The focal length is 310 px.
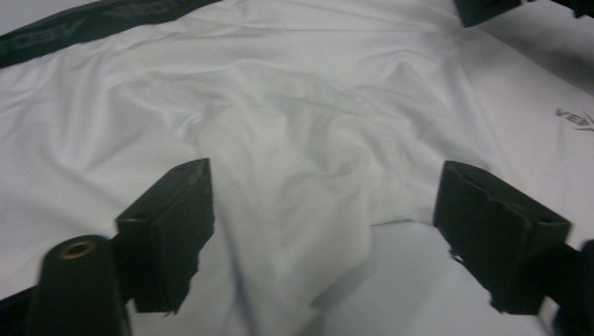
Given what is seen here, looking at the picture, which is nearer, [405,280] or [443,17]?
[405,280]

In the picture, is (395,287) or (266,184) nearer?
(395,287)

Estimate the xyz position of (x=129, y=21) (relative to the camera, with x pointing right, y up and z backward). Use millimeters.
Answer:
(-139, 122, -250)

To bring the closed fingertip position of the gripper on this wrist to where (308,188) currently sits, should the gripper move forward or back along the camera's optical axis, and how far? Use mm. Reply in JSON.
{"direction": "forward", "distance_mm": 64}

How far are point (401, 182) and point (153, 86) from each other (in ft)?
0.596

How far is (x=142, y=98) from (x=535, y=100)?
0.966ft

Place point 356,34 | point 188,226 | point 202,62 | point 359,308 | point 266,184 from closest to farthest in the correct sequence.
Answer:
1. point 188,226
2. point 359,308
3. point 266,184
4. point 202,62
5. point 356,34

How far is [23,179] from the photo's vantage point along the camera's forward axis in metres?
0.169

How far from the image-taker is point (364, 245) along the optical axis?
16.1 centimetres

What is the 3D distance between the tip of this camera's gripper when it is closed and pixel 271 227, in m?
0.060

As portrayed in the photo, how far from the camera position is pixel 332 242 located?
161mm

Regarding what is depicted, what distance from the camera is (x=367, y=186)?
181mm

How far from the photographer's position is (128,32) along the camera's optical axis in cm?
24.7

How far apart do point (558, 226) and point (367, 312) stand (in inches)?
3.88

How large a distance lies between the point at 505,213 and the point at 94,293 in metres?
0.086

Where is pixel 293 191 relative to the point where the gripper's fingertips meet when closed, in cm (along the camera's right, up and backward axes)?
(-1.2, -0.6, -6.3)

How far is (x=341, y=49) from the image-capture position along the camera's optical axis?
25.3 centimetres

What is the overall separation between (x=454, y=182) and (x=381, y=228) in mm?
84

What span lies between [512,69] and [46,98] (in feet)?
1.172

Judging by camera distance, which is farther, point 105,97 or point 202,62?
point 202,62

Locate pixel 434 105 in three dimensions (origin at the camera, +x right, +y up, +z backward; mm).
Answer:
(102, 47, -225)

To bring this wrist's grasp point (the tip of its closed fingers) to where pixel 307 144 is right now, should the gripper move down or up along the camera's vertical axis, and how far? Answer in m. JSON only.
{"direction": "up", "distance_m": 0.023}

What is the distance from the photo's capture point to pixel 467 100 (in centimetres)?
23.0

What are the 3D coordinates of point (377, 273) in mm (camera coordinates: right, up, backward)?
(41, -53, -153)

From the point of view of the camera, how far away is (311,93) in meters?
0.222

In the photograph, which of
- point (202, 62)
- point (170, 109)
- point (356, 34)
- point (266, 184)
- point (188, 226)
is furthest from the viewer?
point (356, 34)

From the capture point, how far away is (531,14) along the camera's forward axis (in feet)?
1.011
